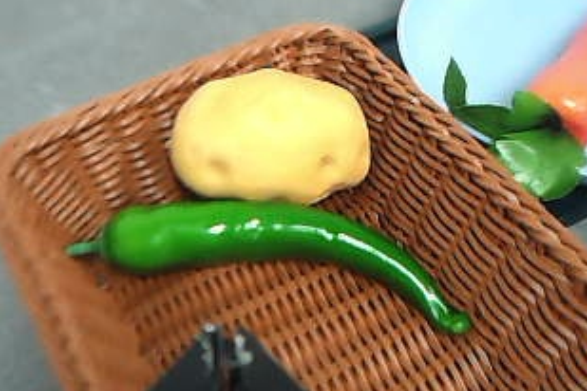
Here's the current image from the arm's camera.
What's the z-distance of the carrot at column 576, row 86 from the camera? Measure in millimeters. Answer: ~417 mm.
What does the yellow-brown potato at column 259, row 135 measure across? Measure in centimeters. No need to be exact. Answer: ~6 cm.
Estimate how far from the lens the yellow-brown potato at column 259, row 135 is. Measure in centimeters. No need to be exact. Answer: ~37 cm.
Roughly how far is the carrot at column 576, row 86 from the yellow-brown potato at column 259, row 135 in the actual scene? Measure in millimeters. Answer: ~165 mm.
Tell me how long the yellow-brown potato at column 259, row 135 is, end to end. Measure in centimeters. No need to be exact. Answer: ~9 cm.
